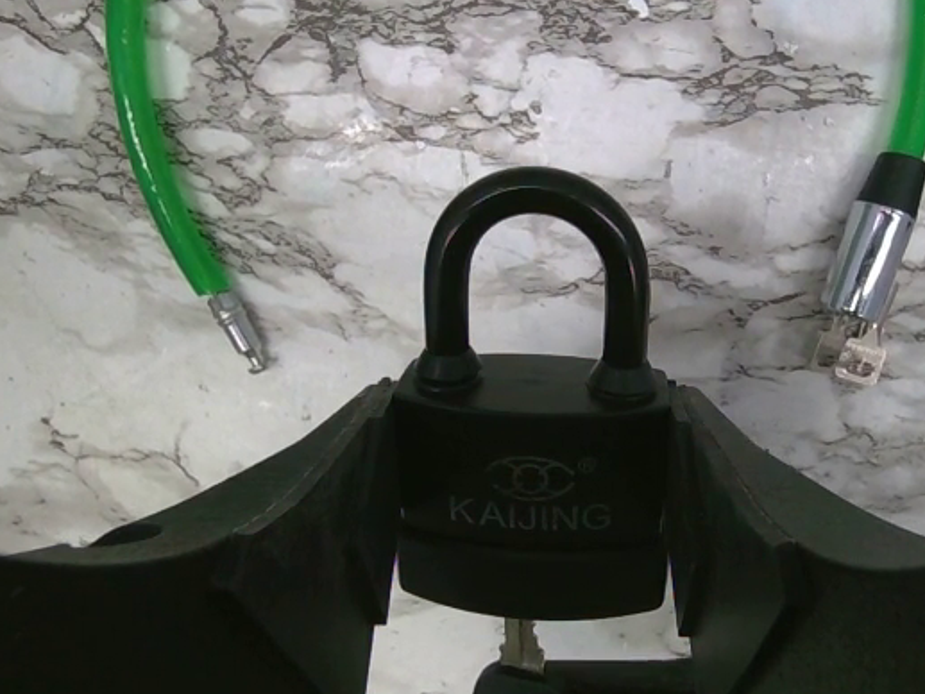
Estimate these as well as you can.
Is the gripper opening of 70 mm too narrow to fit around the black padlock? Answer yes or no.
No
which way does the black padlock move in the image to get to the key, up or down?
down
